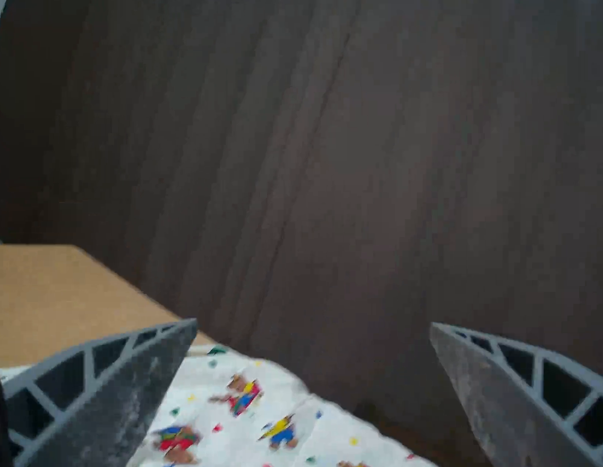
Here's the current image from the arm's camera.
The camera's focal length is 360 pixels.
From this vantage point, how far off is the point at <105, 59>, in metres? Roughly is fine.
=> Roughly 1.78 m
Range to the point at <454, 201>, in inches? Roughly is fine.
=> Roughly 37 in
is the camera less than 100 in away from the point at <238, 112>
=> Yes
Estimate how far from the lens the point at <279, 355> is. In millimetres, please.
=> Roughly 1187 mm
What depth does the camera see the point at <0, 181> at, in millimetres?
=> Roughly 1902 mm
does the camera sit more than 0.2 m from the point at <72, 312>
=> Yes
